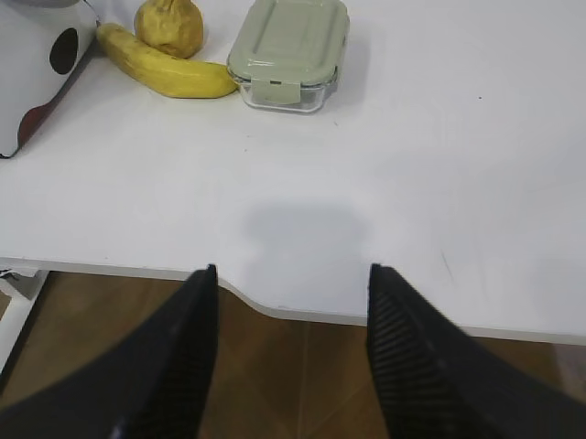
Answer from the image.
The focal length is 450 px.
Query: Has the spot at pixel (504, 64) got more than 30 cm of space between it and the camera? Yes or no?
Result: yes
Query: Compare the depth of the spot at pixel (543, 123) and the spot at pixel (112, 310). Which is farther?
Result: the spot at pixel (112, 310)
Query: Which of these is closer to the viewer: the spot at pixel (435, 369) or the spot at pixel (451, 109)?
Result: the spot at pixel (435, 369)
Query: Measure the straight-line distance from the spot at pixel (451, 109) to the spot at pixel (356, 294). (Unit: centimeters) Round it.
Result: 23 cm
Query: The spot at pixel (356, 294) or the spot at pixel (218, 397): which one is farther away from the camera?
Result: the spot at pixel (218, 397)
